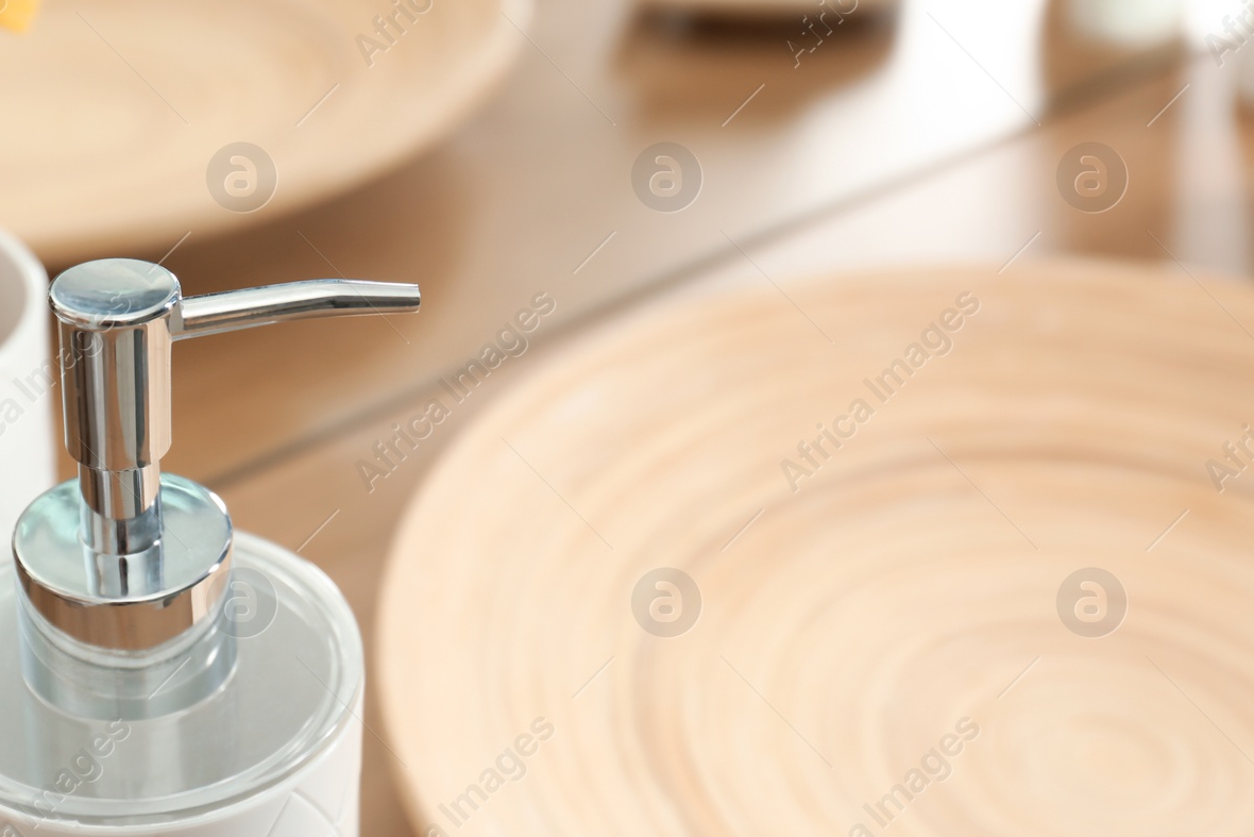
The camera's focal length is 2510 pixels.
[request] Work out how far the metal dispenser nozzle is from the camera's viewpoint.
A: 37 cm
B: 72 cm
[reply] A
